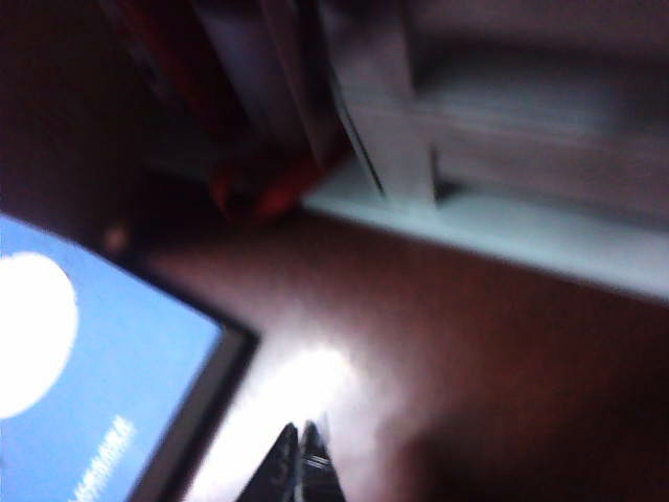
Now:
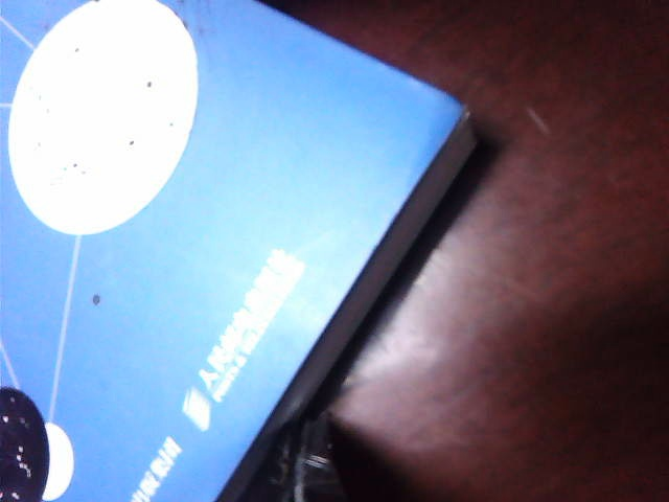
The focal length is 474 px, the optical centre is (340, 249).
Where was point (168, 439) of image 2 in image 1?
out of view
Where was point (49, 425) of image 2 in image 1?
out of view
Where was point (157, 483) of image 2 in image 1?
out of view
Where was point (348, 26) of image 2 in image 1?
[166, 270]
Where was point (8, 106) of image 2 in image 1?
out of view
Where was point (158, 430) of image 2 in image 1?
out of view
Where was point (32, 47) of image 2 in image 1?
out of view
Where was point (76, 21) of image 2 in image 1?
out of view
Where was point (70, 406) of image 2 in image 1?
out of view
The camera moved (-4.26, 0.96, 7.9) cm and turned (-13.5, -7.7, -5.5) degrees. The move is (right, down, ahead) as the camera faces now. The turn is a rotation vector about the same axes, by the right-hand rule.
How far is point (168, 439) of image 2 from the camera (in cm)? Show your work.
In image 1: out of view, so can't triangulate
Depth by eye ≈ 9.1 cm
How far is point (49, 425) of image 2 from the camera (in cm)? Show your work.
In image 1: out of view, so can't triangulate
Depth by eye ≈ 10.2 cm
